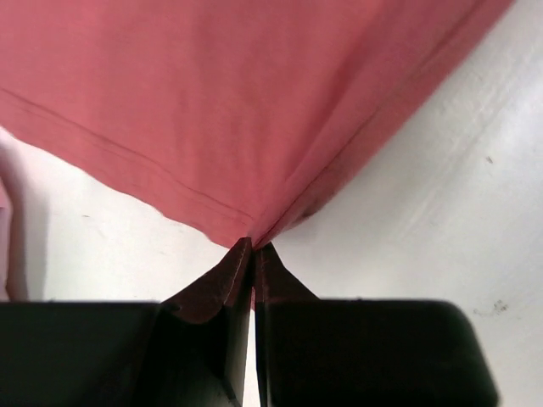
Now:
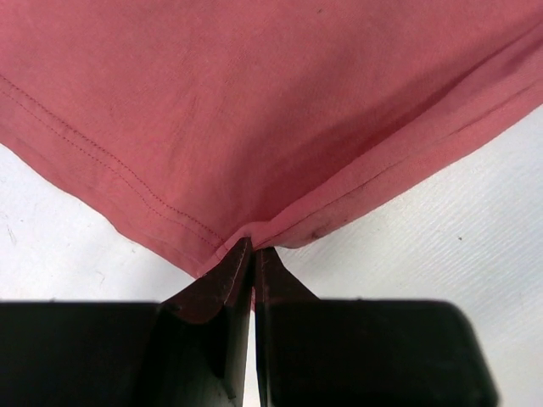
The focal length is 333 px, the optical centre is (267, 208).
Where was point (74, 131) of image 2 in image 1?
[112, 143]
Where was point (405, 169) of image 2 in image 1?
[392, 96]
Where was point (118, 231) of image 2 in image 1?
[165, 217]
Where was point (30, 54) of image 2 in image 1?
[70, 93]
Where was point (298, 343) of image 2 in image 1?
on the gripper
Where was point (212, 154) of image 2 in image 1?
[213, 133]
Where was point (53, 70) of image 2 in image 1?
[87, 100]
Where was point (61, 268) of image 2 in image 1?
[138, 254]
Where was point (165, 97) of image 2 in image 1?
[163, 96]
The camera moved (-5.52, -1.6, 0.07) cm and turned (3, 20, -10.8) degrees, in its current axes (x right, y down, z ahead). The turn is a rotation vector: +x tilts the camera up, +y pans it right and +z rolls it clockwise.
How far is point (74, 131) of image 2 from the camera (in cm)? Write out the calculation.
In image 1: (112, 143)
Lens distortion: small
Without the rotation = (112, 143) rotated by (-3, -20, 10.8) degrees = (-41, 99)
Parallax in x = -41 - 74 = -115 px
Pixels from centre = -41 - 267 = -308 px
Depth = (focal length * move right - pixels from centre * move ahead) / parallax = (333 * (-5.52) - (-308) * 0.07) / (-115) = (-1838.16 - (-21.56)) / (-115) = -1816.6 / (-115) = 15.8 cm
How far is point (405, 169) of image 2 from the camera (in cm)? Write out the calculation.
In image 1: (392, 96)
Lens distortion: small
Without the rotation = (392, 96) rotated by (-3, -20, 10.8) degrees = (285, 135)
Parallax in x = 285 - 405 = -120 px
Pixels from centre = 285 - 267 = 18 px
Depth = (focal length * move right - pixels from centre * move ahead) / parallax = (333 * (-5.52) - 18 * 0.07) / (-120) = (-1838.16 - 1.26) / (-120) = -1839.42 / (-120) = 15.3 cm
